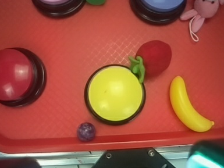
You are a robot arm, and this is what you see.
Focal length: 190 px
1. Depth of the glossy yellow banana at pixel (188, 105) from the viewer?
approx. 10.1 inches
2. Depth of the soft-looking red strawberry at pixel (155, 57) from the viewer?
approx. 9.7 inches
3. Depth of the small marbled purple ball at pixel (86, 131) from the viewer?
approx. 10.2 inches
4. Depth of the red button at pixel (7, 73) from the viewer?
approx. 9.8 inches
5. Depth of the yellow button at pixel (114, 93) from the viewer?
approx. 9.8 inches
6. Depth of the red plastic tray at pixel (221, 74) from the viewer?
approx. 11.4 inches
